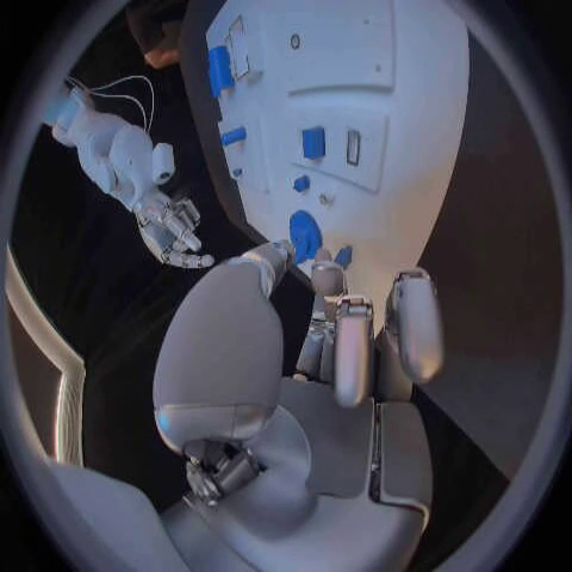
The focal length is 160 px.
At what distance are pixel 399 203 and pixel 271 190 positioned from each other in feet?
0.630

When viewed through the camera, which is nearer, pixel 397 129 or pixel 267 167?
pixel 397 129

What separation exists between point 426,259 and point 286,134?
17.4 cm

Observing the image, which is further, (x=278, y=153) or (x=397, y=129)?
(x=278, y=153)

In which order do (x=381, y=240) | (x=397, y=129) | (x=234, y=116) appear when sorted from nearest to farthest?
(x=397, y=129)
(x=381, y=240)
(x=234, y=116)

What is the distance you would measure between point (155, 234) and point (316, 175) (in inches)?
11.01

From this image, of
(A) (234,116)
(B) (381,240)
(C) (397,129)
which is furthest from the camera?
(A) (234,116)

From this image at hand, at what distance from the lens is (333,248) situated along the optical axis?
0.667ft

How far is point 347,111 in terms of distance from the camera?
3.71 inches

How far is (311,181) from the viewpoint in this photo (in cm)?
17.1

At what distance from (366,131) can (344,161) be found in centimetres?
3.0

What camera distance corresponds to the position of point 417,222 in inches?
4.04

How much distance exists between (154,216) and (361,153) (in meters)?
0.293

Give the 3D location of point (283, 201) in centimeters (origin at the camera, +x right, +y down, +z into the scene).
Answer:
(-1.0, -10.3, 23.5)

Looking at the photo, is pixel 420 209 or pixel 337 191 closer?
pixel 420 209

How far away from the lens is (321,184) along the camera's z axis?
16.3cm

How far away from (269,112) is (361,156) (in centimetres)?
12.2

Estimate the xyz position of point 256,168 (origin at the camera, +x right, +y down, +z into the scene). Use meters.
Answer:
(-0.053, -0.153, 0.234)

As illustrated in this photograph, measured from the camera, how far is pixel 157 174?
187mm

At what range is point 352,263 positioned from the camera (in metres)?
0.190

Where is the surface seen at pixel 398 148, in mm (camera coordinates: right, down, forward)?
(77, -78, 83)

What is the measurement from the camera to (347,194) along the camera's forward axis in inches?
5.70

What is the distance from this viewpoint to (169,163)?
195mm
